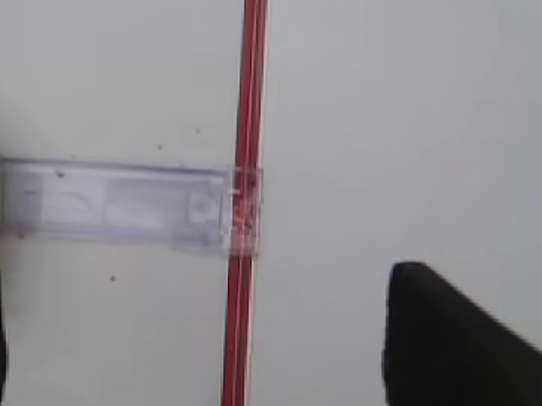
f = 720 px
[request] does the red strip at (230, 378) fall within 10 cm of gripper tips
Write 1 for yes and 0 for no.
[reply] 0
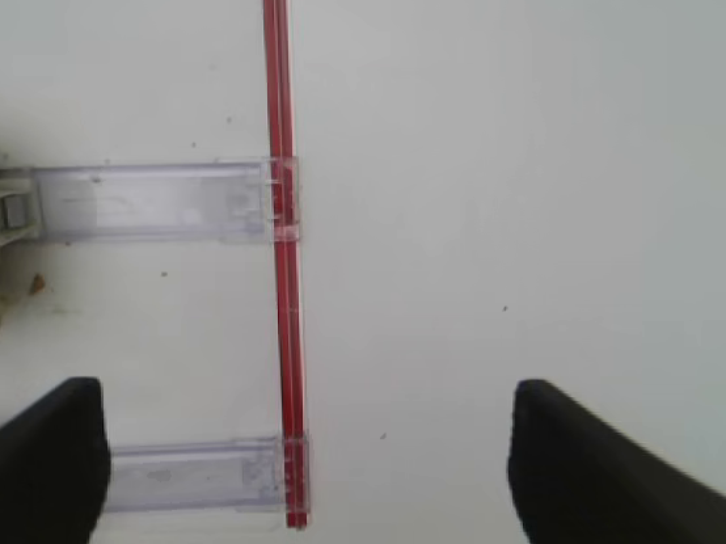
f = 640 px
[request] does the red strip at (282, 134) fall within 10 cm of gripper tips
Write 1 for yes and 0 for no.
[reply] 0
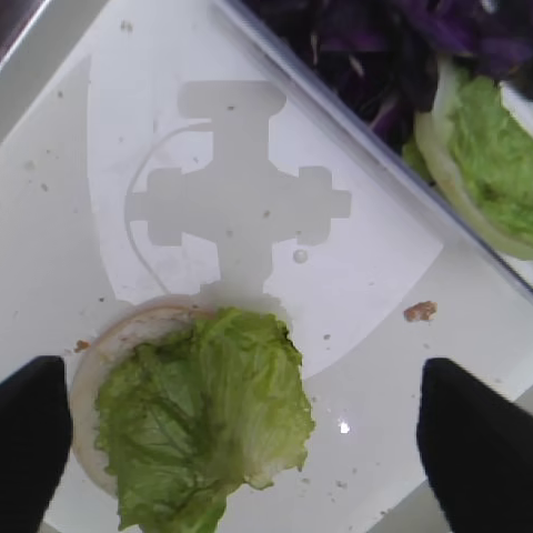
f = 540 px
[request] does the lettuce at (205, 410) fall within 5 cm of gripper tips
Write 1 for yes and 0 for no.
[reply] 0
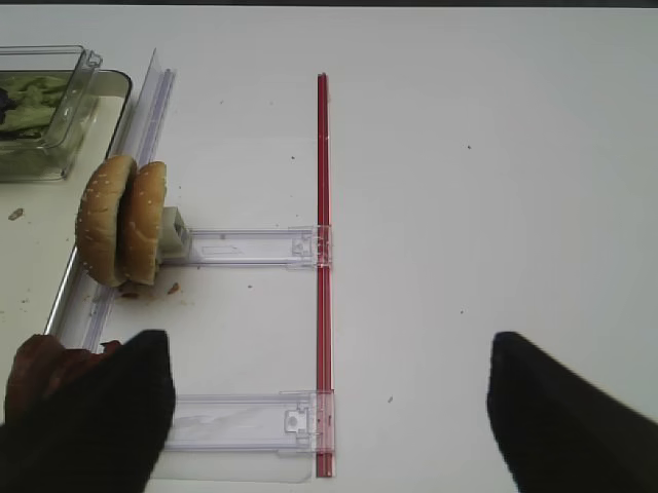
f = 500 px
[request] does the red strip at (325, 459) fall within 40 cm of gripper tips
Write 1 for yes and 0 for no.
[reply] 1
